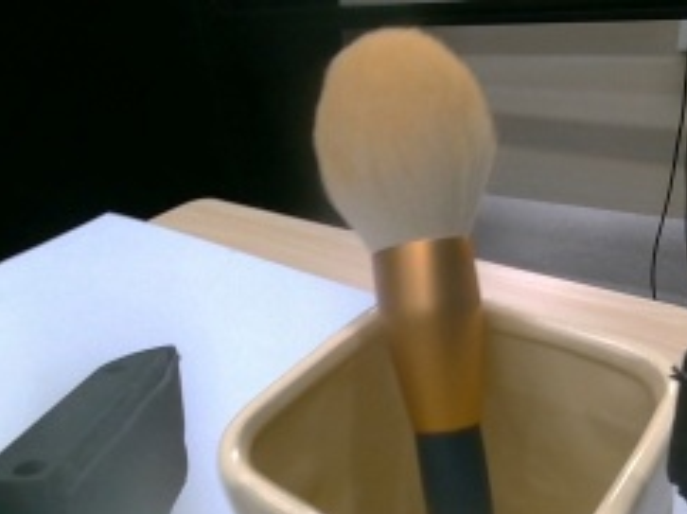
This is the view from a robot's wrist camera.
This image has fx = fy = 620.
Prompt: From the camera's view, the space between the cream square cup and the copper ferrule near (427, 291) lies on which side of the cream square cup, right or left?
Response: Right.

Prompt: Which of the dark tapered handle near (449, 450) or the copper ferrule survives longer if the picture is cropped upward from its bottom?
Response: The copper ferrule.

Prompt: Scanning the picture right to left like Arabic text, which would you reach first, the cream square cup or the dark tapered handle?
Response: The dark tapered handle.

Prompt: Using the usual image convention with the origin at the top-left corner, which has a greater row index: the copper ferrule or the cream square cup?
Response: The cream square cup.

